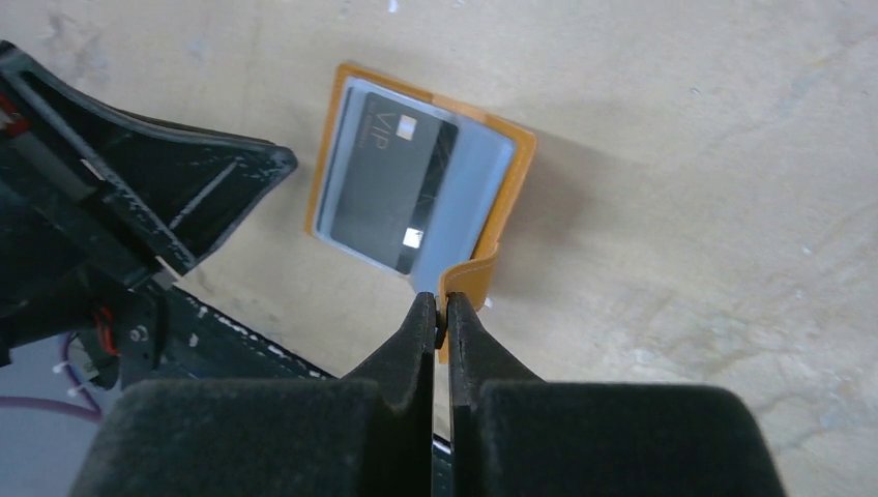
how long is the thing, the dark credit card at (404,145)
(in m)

approximately 0.084 meters

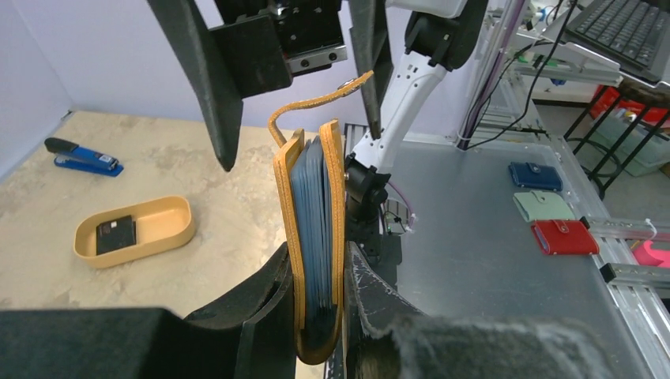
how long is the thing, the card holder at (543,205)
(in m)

approximately 0.114 meters

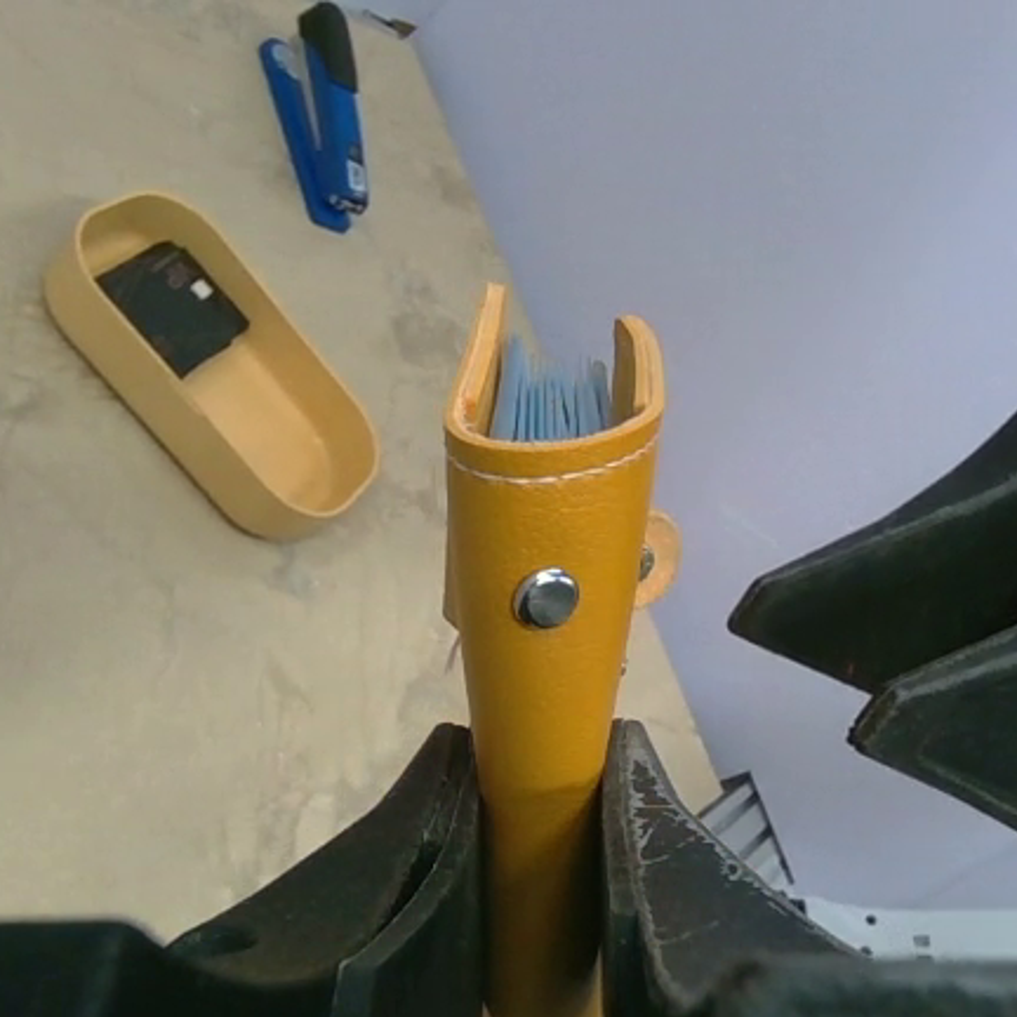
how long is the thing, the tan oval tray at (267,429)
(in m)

approximately 0.195 meters

